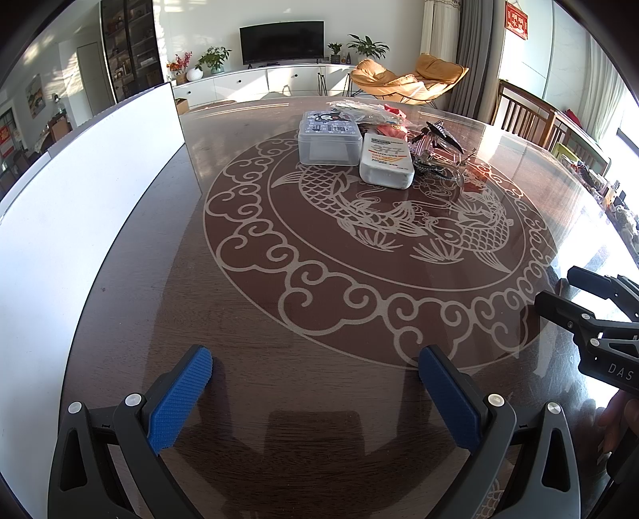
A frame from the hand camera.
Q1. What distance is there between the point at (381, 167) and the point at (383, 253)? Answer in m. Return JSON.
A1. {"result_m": 0.084}

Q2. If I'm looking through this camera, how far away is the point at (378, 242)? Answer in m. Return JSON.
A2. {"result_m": 0.159}

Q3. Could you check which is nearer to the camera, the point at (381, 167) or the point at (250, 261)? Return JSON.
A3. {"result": "point at (250, 261)"}

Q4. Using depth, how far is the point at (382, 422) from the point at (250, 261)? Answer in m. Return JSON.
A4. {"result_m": 0.118}

